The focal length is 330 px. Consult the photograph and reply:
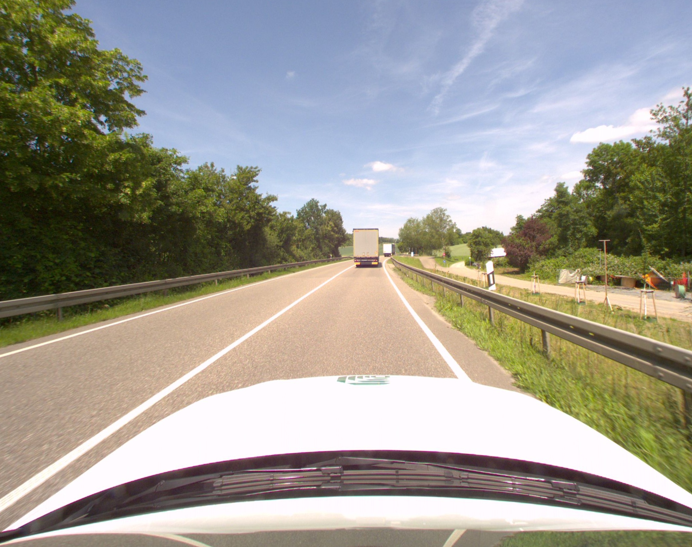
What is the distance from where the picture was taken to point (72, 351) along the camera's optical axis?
5657 millimetres

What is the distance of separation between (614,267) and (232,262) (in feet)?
137

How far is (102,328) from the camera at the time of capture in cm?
740

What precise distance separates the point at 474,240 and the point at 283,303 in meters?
69.6

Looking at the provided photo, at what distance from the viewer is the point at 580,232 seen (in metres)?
46.1

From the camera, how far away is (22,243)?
9.72m

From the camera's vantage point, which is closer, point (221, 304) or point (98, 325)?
point (98, 325)

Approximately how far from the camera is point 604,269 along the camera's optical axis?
1476 inches

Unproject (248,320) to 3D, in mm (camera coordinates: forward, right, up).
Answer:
(7889, -2286, -1067)

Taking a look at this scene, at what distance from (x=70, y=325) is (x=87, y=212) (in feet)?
23.3

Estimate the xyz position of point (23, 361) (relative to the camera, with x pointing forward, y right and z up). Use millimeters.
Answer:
(5221, -4860, -1288)

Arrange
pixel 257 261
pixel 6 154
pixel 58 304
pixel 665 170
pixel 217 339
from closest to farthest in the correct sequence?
pixel 217 339 < pixel 58 304 < pixel 6 154 < pixel 257 261 < pixel 665 170

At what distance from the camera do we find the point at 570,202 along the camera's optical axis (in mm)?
46707

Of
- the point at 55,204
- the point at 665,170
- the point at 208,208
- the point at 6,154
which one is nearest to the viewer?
the point at 6,154

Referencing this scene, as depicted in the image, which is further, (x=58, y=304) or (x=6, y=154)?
(x=6, y=154)

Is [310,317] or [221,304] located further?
[221,304]

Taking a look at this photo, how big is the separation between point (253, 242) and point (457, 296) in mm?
23213

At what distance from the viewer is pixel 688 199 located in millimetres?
33415

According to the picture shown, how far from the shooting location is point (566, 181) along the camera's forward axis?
47372mm

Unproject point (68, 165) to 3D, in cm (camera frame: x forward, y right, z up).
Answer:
(1010, -846, 326)

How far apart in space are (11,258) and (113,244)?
5.18 m

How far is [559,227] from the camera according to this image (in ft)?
159

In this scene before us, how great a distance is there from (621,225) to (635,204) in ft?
17.8
